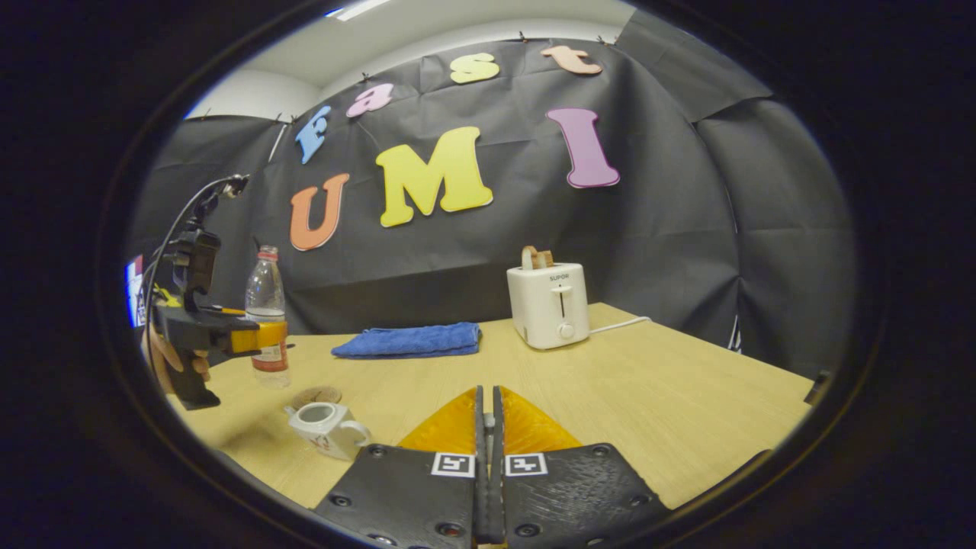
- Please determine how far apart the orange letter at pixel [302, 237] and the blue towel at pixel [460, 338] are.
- Approx. 78.9 cm
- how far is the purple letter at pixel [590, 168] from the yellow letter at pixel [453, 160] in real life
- Approx. 39.9 cm
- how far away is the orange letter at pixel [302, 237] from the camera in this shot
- Approx. 72.4 cm
